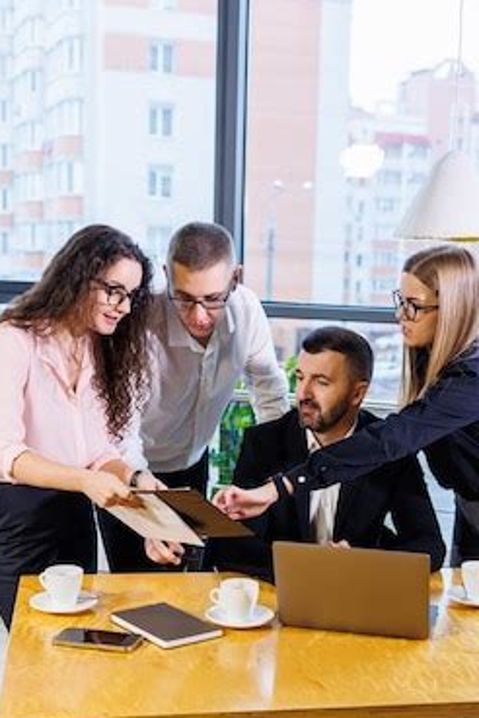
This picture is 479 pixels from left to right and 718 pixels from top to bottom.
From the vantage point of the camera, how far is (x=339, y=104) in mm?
4870

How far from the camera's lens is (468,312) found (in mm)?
2410

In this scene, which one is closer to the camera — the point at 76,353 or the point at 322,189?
the point at 76,353

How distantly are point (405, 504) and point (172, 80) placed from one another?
3043 millimetres

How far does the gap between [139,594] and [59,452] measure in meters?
0.35

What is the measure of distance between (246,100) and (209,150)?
0.27m

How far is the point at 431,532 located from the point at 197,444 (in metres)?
0.81

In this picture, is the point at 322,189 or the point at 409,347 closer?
the point at 409,347

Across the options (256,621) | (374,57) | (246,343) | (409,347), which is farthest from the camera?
(374,57)

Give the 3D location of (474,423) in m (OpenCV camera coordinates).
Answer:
(0.51, 0.14, 2.46)

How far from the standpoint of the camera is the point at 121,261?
7.79 feet

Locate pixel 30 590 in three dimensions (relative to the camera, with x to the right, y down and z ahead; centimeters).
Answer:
(-41, 45, 224)

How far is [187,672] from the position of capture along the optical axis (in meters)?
1.85

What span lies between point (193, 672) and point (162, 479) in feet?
4.12

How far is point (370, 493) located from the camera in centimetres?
249

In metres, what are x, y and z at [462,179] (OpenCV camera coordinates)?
(0.73, -0.58, 3.74)

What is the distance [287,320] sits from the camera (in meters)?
5.01

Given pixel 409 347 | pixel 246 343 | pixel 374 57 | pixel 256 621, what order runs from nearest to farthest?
pixel 256 621
pixel 409 347
pixel 246 343
pixel 374 57

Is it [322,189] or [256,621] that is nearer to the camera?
[256,621]

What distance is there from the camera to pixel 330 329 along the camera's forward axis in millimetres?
2506

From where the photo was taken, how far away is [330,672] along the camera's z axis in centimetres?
184

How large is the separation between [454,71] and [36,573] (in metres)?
3.10

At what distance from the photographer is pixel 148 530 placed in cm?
230
